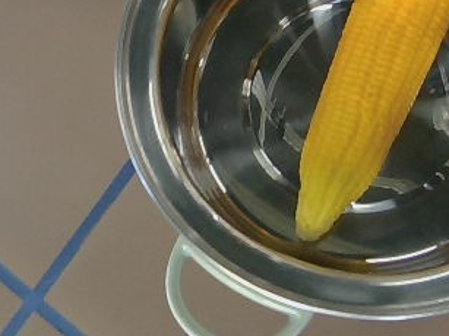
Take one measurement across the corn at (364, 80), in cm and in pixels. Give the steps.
Real size ≈ 4.6 cm
Opposite edges: (330, 66), (413, 100)
Apparent size = sqrt((413 - 330)^2 + (100 - 66)^2) = 90 px
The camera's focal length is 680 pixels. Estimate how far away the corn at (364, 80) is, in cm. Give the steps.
Depth = focal length * real size / apparent size = 680 * 4.6 / 90 = 34.8 cm
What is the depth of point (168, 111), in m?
0.36
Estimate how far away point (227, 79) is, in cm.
41.7
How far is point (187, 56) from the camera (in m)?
0.40
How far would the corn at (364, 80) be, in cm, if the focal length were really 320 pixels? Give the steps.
Depth = focal length * real size / apparent size = 320 * 4.6 / 90 = 16.4 cm
